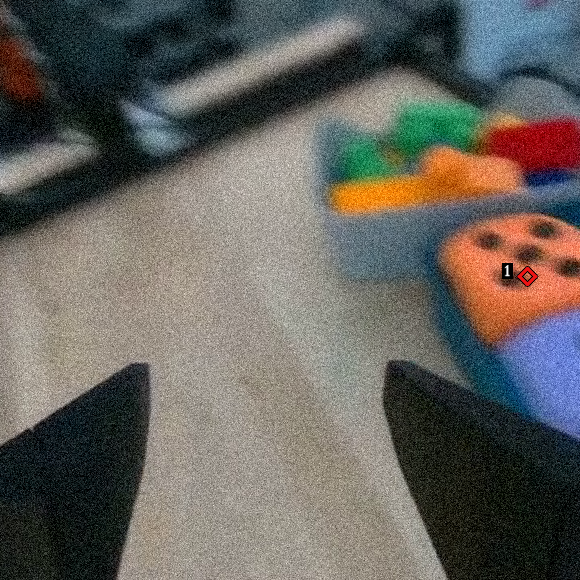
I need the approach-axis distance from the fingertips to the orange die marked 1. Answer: The orange die marked 1: 0.192 meters.
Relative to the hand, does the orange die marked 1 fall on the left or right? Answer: Right, that's it.
